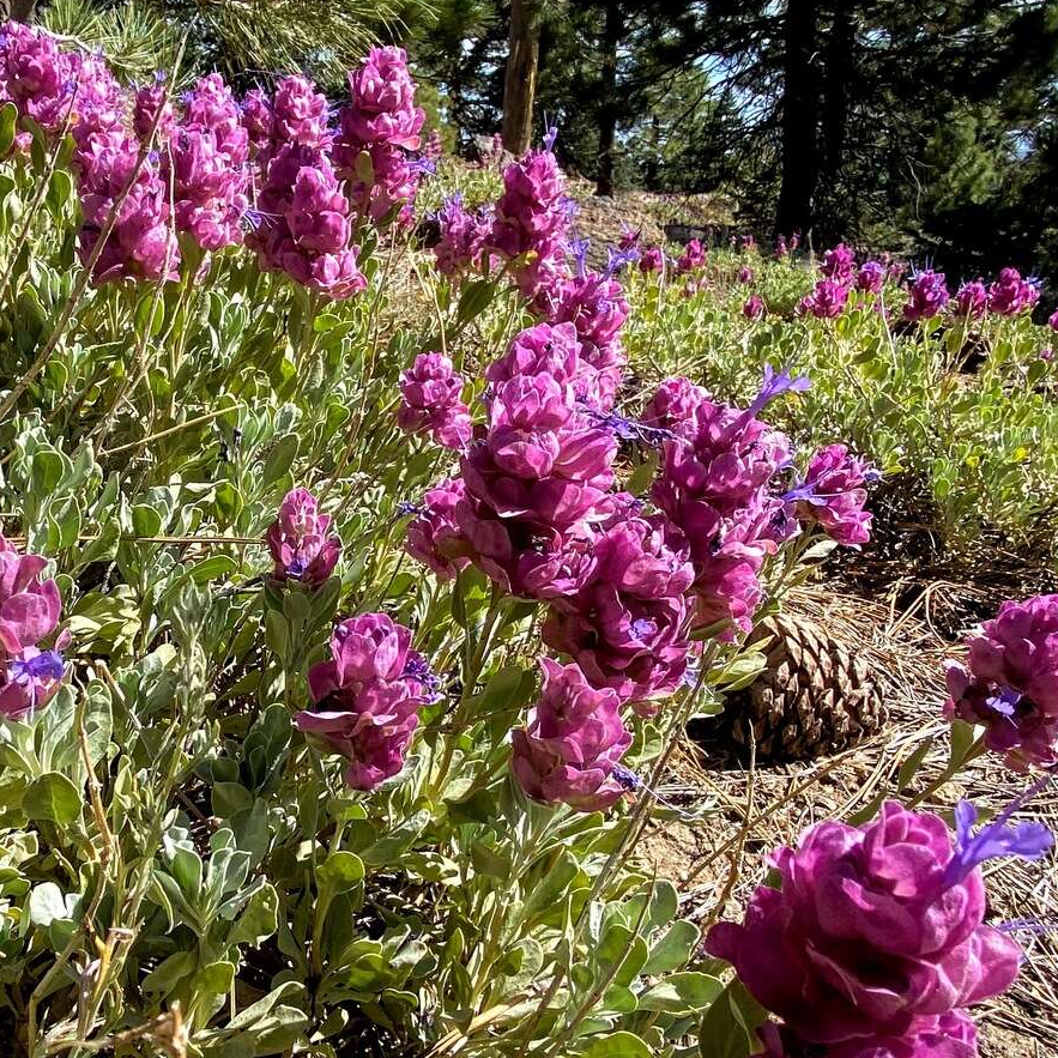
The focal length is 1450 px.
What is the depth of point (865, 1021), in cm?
31.8
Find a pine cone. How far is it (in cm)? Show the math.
Pixel: (805, 696)
Endpoints: (732, 745), (866, 657)
Size in pixels = sqrt((866 - 732)^2 + (745 - 657)^2) = 160 px
Real size ≈ 10.0 cm
Distance from the camera = focal length * real size / size in pixels = 1450 * 10.0 / 160 = 90.6 cm
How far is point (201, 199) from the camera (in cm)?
82.4
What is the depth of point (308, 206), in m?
0.789
